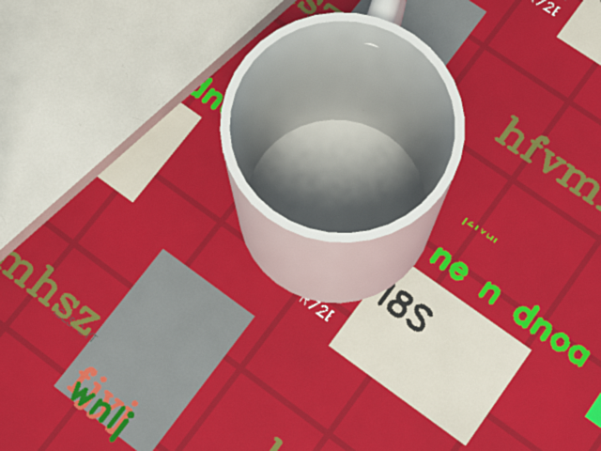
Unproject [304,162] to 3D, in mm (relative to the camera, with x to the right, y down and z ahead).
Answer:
(2, -26, 447)

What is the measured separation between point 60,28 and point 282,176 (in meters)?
0.111

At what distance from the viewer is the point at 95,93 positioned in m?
0.449

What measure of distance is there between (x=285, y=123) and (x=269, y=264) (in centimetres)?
6.1

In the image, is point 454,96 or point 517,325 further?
point 517,325

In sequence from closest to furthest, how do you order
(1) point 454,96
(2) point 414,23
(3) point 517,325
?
1. (1) point 454,96
2. (3) point 517,325
3. (2) point 414,23

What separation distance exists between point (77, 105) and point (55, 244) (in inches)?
2.25

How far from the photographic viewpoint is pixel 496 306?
435mm

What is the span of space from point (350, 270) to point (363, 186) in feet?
0.231

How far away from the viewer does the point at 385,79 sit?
0.400m

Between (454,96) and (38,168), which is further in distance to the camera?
(38,168)

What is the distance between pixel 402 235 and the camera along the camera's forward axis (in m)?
0.355

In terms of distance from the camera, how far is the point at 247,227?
1.294 feet

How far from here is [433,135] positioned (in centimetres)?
39.8

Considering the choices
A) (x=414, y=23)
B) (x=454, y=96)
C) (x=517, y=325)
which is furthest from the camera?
(x=414, y=23)

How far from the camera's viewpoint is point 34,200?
437mm

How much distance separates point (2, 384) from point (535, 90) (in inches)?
9.69

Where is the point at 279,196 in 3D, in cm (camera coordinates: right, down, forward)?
(-0.9, -1.2, 44.3)

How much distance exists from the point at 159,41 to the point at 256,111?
0.078 meters

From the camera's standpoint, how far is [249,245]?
427mm

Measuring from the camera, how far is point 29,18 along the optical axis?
45.8 cm

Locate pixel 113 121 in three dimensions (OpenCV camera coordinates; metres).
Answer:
(-0.076, -0.042, 0.446)
